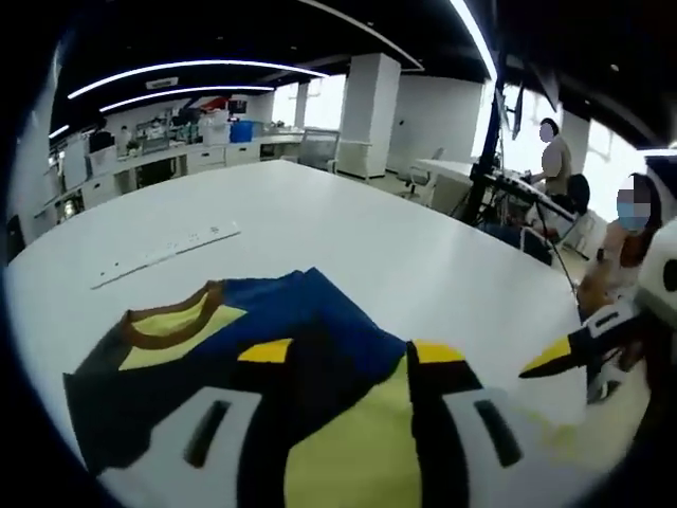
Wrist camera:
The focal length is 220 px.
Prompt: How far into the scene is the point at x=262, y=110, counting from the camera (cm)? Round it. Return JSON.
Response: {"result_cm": 584}

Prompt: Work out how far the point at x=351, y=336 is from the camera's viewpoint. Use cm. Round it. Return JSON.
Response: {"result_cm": 19}

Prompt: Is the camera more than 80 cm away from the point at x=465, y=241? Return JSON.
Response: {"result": false}

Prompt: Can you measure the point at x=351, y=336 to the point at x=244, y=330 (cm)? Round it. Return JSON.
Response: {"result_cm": 10}

